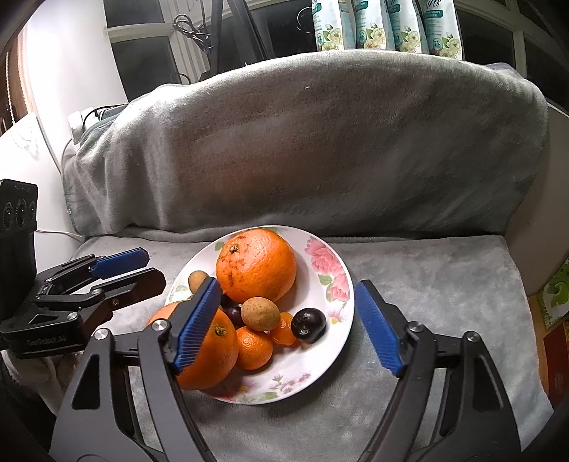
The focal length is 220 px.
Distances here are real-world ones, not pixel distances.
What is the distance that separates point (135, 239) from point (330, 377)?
1.237 feet

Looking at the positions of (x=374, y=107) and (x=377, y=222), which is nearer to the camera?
(x=374, y=107)

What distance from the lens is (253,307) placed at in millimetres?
150

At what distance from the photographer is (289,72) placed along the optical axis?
14.4 centimetres

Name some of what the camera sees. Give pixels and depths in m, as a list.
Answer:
- floral plate (331, 263): 0.191 m

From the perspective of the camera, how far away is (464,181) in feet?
0.524

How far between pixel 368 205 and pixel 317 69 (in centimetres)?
13.9

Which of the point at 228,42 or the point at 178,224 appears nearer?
the point at 178,224

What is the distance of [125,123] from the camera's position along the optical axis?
0.202m

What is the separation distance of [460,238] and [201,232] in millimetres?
338

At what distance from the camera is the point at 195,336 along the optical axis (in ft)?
0.241

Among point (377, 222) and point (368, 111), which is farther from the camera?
point (377, 222)

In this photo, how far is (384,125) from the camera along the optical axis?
0.154 m

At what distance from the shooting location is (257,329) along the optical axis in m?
0.148

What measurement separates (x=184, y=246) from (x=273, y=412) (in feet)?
0.804

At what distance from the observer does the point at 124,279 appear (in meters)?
0.107

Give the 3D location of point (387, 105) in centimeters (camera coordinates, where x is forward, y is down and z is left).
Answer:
(14.2, -9.4, -8.0)

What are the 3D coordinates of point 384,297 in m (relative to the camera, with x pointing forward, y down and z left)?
(0.178, 0.066, -0.090)
